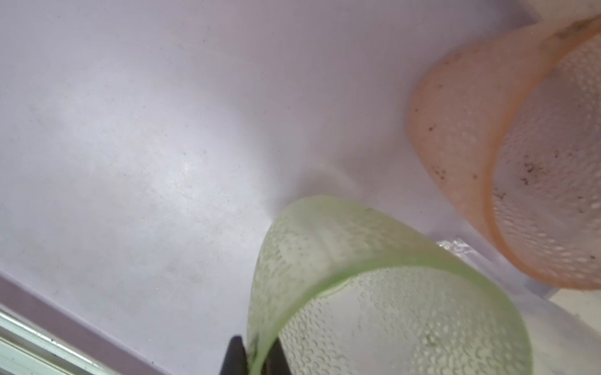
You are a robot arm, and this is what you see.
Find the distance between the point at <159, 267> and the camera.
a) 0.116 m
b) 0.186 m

b)

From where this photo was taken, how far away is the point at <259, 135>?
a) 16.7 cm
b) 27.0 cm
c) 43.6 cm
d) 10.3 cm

a)

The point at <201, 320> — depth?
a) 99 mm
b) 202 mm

b)

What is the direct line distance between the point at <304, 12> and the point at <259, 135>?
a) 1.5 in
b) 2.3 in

b)

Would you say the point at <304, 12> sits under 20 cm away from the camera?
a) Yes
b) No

a)

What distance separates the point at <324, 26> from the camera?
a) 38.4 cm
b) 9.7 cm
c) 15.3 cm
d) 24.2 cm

c)

